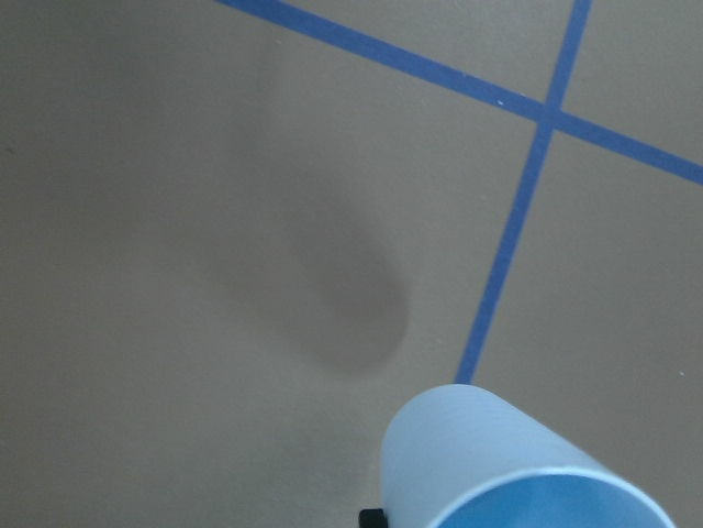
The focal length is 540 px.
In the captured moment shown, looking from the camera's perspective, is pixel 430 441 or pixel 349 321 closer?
pixel 430 441

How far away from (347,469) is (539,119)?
0.671ft

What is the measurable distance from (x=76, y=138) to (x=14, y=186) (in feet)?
0.104

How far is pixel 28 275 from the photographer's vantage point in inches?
8.96

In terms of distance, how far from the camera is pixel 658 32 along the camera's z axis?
0.285 m

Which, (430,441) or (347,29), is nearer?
(430,441)

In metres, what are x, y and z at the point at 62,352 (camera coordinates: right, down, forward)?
(-0.148, 0.039, 0.235)

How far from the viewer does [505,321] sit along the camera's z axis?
287 millimetres

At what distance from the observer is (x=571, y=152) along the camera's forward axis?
0.282 metres

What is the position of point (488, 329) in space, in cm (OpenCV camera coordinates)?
(4.7, 3.5, 28.5)

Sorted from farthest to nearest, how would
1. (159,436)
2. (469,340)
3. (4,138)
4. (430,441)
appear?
1. (469,340)
2. (159,436)
3. (4,138)
4. (430,441)

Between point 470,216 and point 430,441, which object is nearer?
point 430,441

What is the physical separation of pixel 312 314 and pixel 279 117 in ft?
0.305

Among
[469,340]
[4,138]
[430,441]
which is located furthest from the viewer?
[469,340]

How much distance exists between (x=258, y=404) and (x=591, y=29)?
0.252 m

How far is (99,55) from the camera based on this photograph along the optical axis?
222mm

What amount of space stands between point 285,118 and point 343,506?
0.197m

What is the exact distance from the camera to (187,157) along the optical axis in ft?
0.775

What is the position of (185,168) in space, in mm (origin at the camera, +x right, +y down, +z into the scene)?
(-94, -42, 237)

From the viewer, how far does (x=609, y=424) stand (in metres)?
0.313

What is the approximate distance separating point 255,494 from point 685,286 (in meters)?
0.264

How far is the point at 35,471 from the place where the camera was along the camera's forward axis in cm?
23.9

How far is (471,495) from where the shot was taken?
0.126 m
